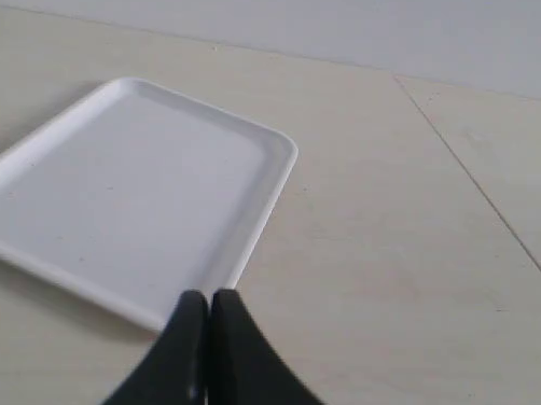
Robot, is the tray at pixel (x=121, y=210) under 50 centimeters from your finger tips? Yes
